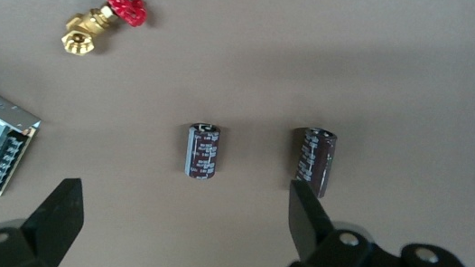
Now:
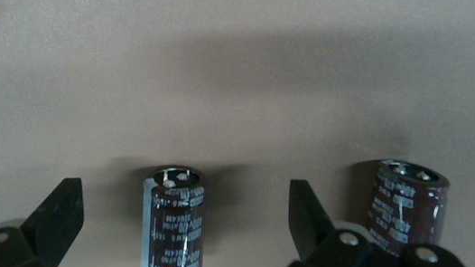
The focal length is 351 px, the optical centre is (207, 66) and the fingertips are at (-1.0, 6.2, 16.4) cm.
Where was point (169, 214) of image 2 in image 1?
[202, 143]
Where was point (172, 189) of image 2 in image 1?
[204, 132]
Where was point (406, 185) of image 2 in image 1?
[316, 137]
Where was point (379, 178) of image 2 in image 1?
[305, 134]
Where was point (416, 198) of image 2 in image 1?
[320, 144]
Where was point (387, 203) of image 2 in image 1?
[307, 146]
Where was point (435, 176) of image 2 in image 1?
[331, 134]
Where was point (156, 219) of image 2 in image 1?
[195, 145]
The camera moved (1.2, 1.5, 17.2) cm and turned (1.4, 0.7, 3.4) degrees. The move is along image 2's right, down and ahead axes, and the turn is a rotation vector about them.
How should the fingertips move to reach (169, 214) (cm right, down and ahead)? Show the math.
In image 1: (202, 143)
Lens distortion: small
Corrected for the turn = (202, 143) rotated by (-1.4, -0.7, -3.4) degrees = (203, 152)
Parallax in y = 152 - 214 = -62 px
Pixels from centre = 152 - 66 = 86 px
Depth = (focal length · move down - pixels from centre · move ahead) / parallax = (351 · 1.5 - 86 · 17.2) / (-62) = (526.5 - 1479.2) / (-62) = -952.7 / (-62) = 15.4 cm
Right of the camera = (x - centre x) · depth / focal length = (169 - 207) · 15.4 / 351 = -1.7 cm
Down from the camera = (y - centre y) · depth / focal length = (214 - 66) · 15.4 / 351 = 6.5 cm
Offset = (right, down, depth) - fingertips = (-1.7, 6.5, 15.4) - (-1.0, 6.2, 16.4) = (-0.7, 0.3, -1.0) cm
Between the fingers? yes
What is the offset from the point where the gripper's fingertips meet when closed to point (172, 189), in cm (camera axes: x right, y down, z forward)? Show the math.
In image 1: (204, 132)
Lens distortion: small
Corrected for the turn = (204, 132) rotated by (-1.4, -0.7, -3.4) degrees = (204, 141)
Parallax in y = 141 - 189 = -48 px
Pixels from centre = 141 - 66 = 75 px
Depth = (focal length · move down - pixels from centre · move ahead) / parallax = (351 · 1.5 - 75 · 17.2) / (-48) = (526.5 - 1290) / (-48) = -763.5 / (-48) = 15.9 cm
Right of the camera = (x - centre x) · depth / focal length = (172 - 207) · 15.9 / 351 = -1.6 cm
Down from the camera = (y - centre y) · depth / focal length = (189 - 66) · 15.9 / 351 = 5.6 cm
Offset = (right, down, depth) - fingertips = (-1.6, 5.6, 15.9) - (-1.0, 6.2, 16.4) = (-0.6, -0.6, -0.5) cm
Between the fingers? yes
